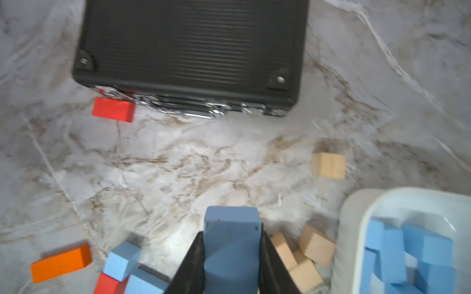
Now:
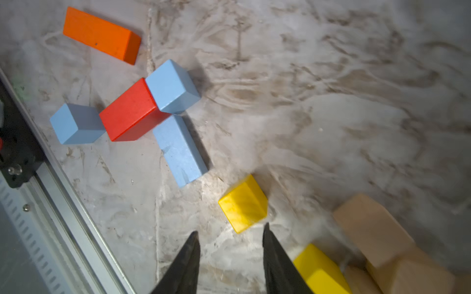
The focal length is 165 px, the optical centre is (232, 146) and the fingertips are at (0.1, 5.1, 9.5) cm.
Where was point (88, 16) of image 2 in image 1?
[46, 259]
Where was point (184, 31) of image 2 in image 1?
[111, 221]
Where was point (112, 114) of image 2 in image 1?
out of view
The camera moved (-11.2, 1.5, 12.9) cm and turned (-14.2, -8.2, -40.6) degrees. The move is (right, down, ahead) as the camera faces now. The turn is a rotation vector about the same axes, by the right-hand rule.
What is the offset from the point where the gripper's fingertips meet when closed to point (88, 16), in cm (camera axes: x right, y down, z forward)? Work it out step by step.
Same point in image 1: (46, 259)
Lens distortion: small, but non-square pixels can throw off triangulation
Estimated depth ≈ 17.3 cm
Right of the camera ≈ -15.1 cm
Down from the camera ≈ -12.8 cm
From the fingertips = (right, down, depth) − fingertips = (-15.1, -12.8, 17.3) − (0.1, 5.1, 9.5) = (-15.2, -17.9, 7.8) cm
Would closing now pinch that exact spot? no
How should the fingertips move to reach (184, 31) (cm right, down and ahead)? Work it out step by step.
Same point in image 1: (111, 221)
Lens distortion: small, but non-square pixels can throw off triangulation
Estimated depth ≈ 16.4 cm
Right of the camera ≈ -4.8 cm
Down from the camera ≈ -10.7 cm
From the fingertips = (right, down, depth) − fingertips = (-4.8, -10.7, 16.4) − (0.1, 5.1, 9.5) = (-4.9, -15.8, 6.9) cm
Would closing now pinch that exact spot? no
